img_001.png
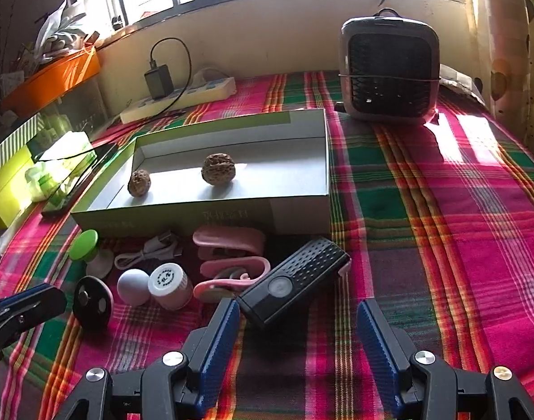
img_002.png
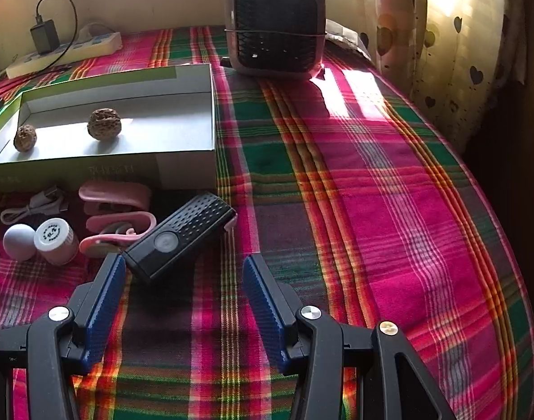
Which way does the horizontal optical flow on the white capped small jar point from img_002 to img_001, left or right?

Right.

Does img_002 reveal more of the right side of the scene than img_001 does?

Yes.

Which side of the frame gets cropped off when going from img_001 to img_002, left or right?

Left.

